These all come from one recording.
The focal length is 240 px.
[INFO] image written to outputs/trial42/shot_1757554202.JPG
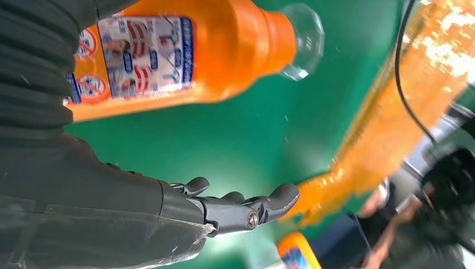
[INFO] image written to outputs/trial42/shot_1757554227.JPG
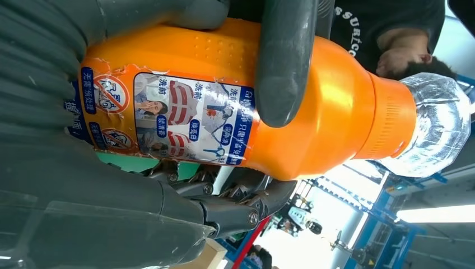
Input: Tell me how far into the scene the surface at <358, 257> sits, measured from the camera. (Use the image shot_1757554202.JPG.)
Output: 73.0 cm
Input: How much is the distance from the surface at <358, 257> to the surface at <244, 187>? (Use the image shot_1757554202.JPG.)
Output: 55.3 cm
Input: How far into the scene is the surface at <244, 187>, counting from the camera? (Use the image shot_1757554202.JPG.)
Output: 41.6 cm
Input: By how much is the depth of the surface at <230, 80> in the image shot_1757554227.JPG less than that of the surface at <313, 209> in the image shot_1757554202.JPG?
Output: 50.5 cm
